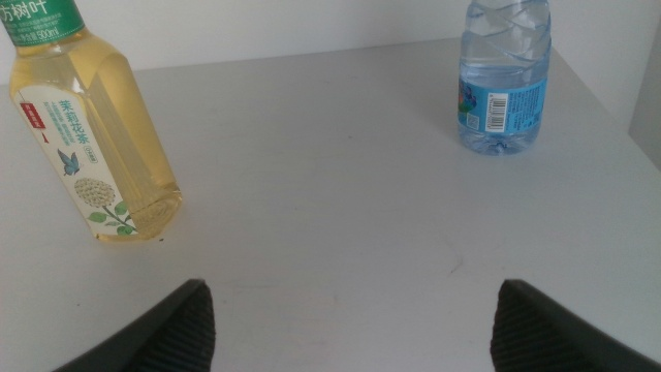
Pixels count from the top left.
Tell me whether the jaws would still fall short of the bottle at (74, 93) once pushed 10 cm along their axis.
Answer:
Yes.
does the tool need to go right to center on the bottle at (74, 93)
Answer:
No.
